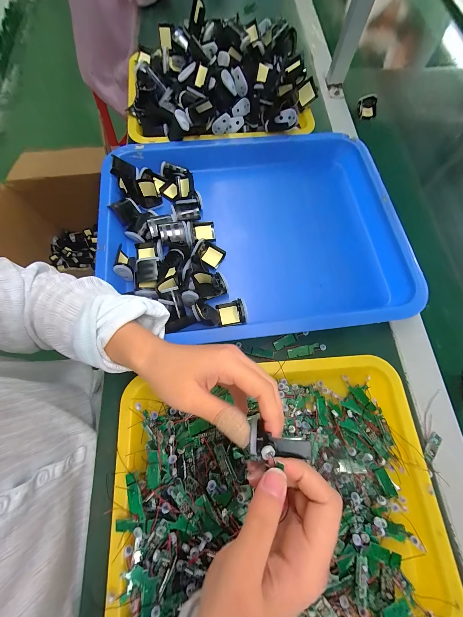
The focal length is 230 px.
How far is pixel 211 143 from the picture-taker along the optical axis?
0.395 meters

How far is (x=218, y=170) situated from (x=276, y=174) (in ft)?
0.344

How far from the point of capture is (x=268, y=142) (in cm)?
39.5

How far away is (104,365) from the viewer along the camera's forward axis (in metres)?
0.221

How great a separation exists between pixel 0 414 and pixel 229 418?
198 mm

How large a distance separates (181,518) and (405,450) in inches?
9.86

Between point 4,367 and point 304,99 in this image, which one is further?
point 304,99

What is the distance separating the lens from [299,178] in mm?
431

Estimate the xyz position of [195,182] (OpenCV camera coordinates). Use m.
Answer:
(-0.066, -0.229, 0.435)

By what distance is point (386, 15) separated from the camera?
1513mm

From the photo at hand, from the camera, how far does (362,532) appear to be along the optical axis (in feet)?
0.777

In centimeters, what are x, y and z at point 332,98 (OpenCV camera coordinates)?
(21.2, -44.0, 50.2)

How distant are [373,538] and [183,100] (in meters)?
0.626

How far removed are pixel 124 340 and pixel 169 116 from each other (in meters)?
0.388

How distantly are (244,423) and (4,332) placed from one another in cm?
24.6

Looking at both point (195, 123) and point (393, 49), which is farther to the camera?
point (393, 49)

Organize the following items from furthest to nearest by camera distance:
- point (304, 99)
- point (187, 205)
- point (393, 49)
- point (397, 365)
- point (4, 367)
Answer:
point (393, 49), point (304, 99), point (187, 205), point (397, 365), point (4, 367)

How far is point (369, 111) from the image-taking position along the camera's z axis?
1.663ft

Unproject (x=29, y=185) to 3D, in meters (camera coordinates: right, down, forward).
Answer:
(-0.732, -0.445, 0.858)

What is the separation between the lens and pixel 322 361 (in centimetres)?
28.8

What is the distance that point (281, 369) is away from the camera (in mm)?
280

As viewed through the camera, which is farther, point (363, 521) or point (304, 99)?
point (304, 99)

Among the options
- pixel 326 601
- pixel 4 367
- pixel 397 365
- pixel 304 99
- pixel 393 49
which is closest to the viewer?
pixel 326 601
